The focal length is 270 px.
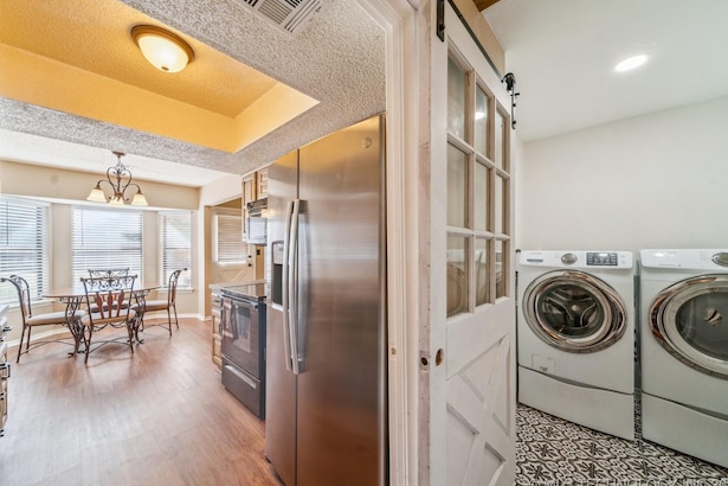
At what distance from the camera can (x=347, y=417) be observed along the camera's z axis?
3.72 ft

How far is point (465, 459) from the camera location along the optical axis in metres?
1.05

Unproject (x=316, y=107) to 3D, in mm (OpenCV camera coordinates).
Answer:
(-315, -913, 1869)

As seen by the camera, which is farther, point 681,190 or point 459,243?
point 681,190

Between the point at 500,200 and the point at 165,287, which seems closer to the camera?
the point at 500,200

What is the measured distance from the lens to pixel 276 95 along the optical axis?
214 centimetres

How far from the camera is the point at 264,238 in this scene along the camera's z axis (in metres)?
3.20

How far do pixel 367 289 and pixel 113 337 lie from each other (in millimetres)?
5015

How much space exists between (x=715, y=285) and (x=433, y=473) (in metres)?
2.06

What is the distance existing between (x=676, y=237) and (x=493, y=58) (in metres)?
2.15

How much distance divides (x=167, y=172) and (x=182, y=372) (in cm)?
298

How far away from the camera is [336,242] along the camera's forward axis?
1187mm

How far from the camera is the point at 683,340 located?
1.70 metres

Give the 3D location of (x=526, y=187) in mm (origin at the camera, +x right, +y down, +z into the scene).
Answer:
(1710, -576, 2874)

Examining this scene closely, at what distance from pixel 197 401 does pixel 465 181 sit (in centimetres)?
282

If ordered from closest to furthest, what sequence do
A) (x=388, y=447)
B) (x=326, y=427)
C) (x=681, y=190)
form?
(x=388, y=447) < (x=326, y=427) < (x=681, y=190)

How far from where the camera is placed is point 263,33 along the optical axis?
1266 millimetres

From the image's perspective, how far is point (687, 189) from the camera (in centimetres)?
211

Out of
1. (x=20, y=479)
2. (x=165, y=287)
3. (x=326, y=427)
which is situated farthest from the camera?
(x=165, y=287)

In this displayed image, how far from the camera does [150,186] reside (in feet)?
15.8

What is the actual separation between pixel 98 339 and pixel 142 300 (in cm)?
87

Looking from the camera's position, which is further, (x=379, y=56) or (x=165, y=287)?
(x=165, y=287)

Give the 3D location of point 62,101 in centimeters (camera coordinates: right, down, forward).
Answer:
(-195, -92, 182)
